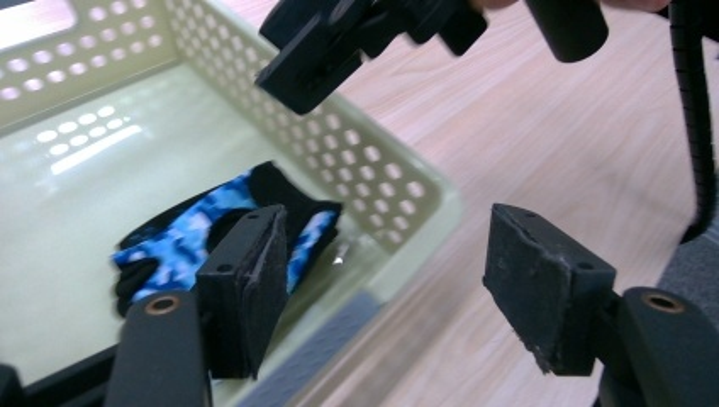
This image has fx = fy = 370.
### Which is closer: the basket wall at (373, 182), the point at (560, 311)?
point at (560, 311)

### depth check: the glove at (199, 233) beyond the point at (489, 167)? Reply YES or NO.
NO.

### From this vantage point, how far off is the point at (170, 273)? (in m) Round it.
0.19

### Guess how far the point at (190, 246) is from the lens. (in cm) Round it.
20

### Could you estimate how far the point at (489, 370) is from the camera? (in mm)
206

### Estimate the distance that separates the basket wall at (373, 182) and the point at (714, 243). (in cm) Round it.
136

